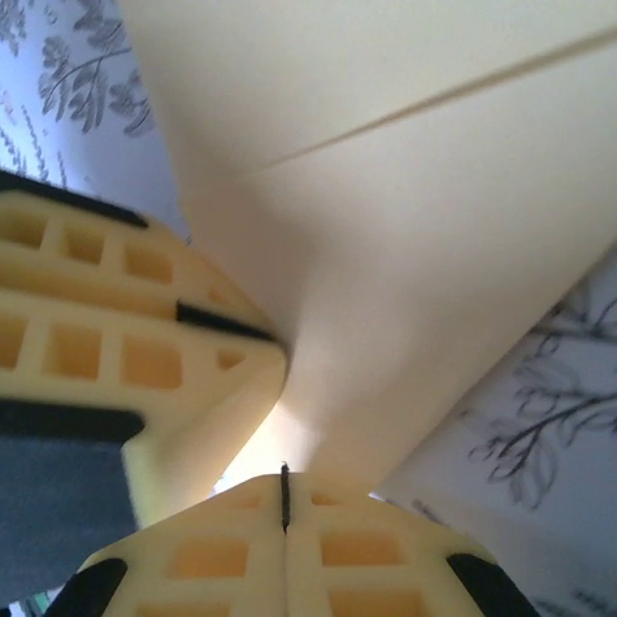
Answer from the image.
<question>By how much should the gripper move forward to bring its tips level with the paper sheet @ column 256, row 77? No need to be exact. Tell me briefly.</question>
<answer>Around 2 centimeters forward.</answer>
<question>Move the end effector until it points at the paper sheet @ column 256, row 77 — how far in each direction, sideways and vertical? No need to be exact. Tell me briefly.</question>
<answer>Approximately 0 centimeters to the left and 7 centimeters up.</answer>
